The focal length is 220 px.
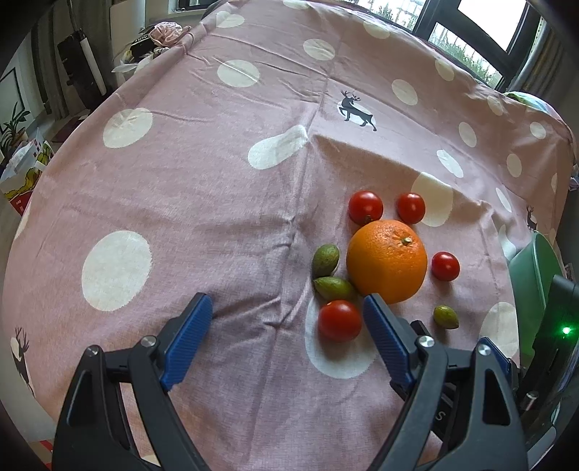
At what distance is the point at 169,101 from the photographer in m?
0.214

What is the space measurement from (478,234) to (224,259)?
28.7 cm

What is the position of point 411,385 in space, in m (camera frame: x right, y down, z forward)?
(0.042, 0.051, 0.055)

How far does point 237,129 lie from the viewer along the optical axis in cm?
22.9

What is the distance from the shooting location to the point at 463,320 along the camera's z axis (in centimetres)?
15.6

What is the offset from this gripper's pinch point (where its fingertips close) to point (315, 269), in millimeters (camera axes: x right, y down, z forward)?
(18, -12, 23)

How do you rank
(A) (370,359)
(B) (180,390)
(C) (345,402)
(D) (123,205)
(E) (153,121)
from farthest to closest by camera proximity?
1. (E) (153,121)
2. (D) (123,205)
3. (A) (370,359)
4. (C) (345,402)
5. (B) (180,390)

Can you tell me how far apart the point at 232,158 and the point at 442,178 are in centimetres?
29.4

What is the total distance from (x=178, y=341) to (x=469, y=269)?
0.872 ft

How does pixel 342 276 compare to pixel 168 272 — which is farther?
pixel 342 276

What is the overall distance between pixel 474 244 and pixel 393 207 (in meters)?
0.123

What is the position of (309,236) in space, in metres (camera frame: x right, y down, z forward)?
(0.015, -0.001, 0.166)

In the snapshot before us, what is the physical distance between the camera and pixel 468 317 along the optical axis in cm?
15.7

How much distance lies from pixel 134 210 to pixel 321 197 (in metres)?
0.162

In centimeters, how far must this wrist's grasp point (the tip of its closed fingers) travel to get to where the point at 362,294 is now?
5.1

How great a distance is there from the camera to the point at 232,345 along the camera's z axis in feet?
0.338

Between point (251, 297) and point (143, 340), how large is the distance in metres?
0.060

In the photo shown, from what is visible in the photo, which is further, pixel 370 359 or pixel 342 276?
pixel 342 276

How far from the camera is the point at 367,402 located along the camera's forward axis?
4.42 inches

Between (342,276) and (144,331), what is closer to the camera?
(144,331)

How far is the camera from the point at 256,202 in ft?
0.535

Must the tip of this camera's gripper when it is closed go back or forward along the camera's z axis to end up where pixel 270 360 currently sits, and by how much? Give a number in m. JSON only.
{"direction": "back", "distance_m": 0.027}

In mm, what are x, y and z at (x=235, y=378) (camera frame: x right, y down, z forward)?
(-27, 71, 93)

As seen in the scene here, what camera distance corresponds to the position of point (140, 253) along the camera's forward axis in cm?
13.9

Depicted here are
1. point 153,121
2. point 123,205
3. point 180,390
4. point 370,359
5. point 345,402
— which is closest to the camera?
point 180,390

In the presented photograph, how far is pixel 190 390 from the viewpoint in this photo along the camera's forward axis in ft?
0.291

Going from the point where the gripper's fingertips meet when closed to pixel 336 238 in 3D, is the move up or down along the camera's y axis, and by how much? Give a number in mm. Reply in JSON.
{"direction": "up", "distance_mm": 34}
